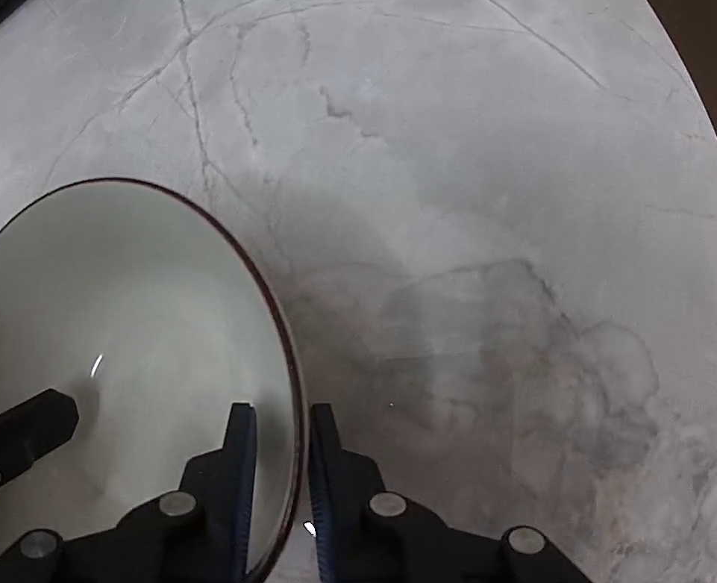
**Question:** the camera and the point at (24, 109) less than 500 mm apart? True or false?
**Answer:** true

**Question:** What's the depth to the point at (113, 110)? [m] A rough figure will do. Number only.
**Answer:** 0.19

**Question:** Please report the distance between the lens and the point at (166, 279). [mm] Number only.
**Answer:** 132

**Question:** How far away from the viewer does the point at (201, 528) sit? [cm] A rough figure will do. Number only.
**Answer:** 7

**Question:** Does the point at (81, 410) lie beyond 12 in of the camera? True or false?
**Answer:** false

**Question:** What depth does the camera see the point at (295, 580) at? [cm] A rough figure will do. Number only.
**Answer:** 13

